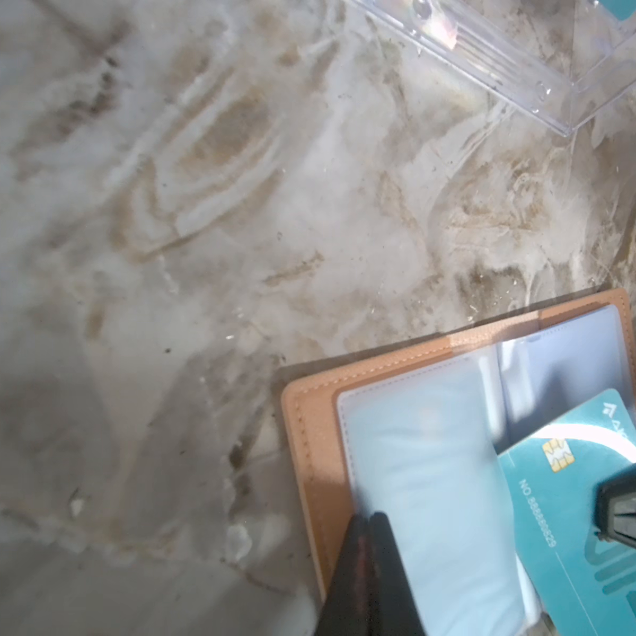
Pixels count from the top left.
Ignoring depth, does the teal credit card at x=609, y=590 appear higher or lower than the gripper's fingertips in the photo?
lower
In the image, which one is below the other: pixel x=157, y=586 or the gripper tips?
pixel x=157, y=586
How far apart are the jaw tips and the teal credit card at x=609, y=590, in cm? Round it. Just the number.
10
